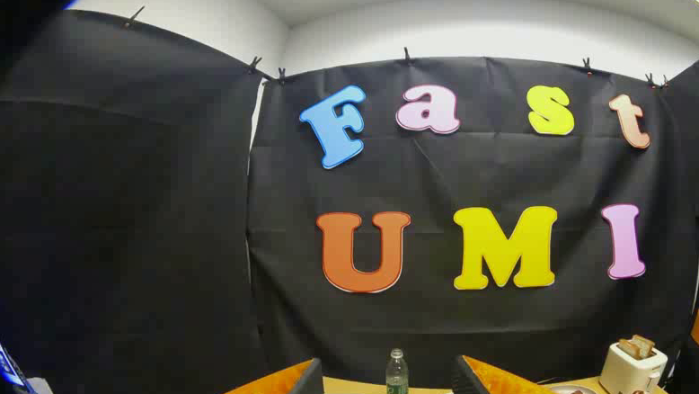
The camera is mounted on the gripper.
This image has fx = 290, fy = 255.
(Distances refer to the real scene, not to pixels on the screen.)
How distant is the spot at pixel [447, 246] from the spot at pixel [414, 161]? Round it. 33 centimeters.
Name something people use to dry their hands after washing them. A towel.
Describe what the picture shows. Colourful letters spelling "Fast UMI" hang on a black cloth backdrop, above a table with a bottle and a toaster holding bread, with two orange-and-black gripper fingers at the bottom edge.
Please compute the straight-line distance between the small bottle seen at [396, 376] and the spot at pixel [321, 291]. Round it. 42 centimeters.
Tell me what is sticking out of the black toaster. Bread slices, but the toaster is white.
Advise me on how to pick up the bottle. Grip it gently around the body, keeping it upright.
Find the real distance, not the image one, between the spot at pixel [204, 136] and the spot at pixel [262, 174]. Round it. 28 centimeters.
